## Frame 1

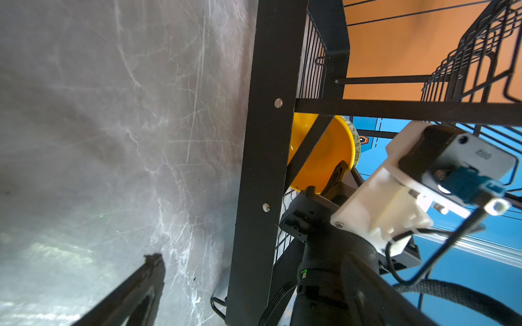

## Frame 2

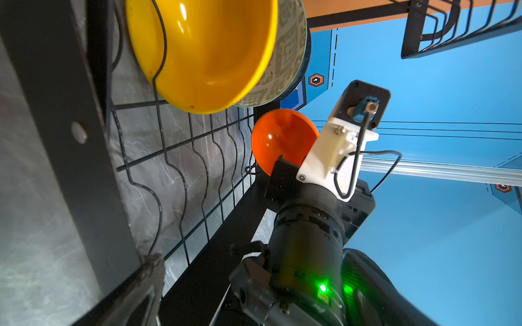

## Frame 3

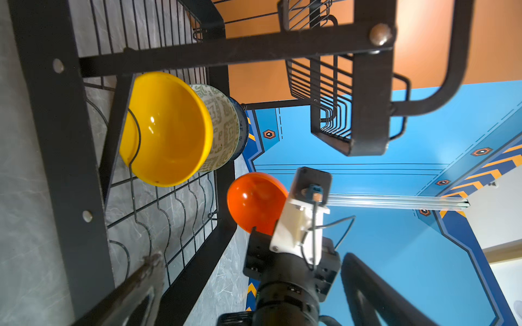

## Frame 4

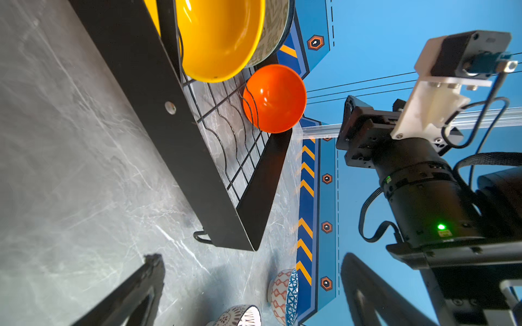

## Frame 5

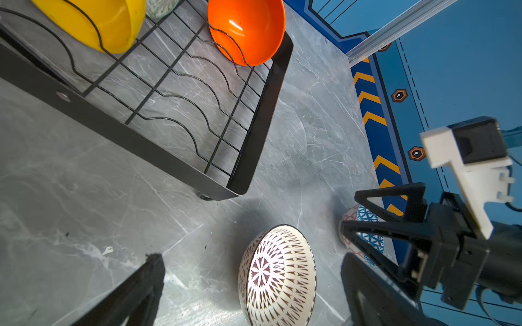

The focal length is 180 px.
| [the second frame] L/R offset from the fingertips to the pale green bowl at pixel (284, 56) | Right 1.3 in |
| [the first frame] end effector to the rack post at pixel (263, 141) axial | 4.0 in |
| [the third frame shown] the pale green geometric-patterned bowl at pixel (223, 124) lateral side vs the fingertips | Left |
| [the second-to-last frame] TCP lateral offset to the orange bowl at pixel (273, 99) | Right 1.6 in |
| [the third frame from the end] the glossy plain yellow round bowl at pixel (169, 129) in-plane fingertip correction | Left 3.8 in; up 0.9 in |
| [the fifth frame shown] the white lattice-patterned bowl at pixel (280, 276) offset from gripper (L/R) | Right 1.5 in |
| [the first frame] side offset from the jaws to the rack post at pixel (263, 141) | Right 0.4 in |
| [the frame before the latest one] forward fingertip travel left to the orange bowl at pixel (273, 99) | 11.3 in |
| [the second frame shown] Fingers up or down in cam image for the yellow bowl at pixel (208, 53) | Up |
